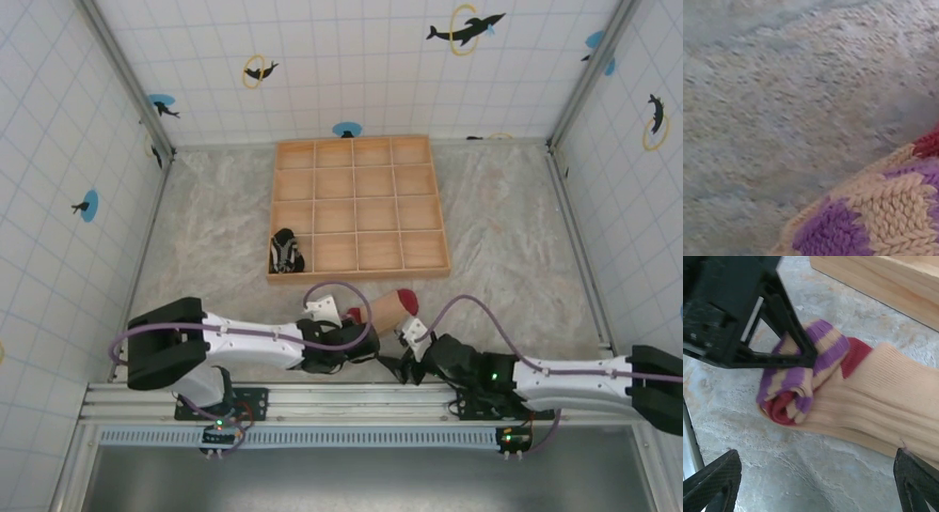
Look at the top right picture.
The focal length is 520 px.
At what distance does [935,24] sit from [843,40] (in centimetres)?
2.4

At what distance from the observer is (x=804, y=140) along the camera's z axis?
11.4cm

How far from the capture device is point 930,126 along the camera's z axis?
120mm

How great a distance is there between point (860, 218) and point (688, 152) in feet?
0.159

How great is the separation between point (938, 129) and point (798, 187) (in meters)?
0.032

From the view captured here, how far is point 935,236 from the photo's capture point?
7.0 centimetres

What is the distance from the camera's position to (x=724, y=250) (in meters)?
0.109

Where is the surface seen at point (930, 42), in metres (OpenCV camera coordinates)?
(0.029, -0.020, 0.122)

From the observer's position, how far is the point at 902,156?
10.7 cm

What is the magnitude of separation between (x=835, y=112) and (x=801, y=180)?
17 millimetres

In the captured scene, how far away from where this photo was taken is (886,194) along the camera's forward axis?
7.2 centimetres

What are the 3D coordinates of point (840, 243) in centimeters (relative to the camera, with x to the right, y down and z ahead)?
(0.4, 1.6, 7.3)

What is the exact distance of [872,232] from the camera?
71mm

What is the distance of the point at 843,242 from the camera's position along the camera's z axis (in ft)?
0.239

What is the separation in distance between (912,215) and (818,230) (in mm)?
14

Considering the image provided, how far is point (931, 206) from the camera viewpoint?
0.234 ft

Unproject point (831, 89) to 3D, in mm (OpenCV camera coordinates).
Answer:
(5, -9, 116)
